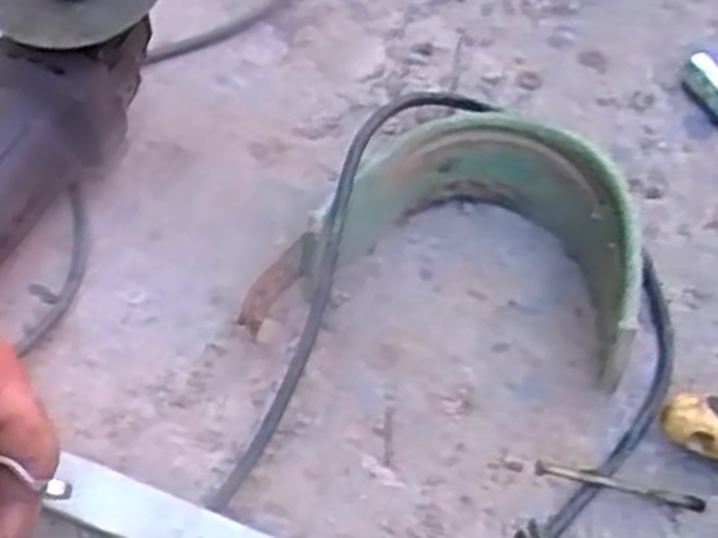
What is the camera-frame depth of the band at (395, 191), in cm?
54.9
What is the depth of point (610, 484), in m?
0.517
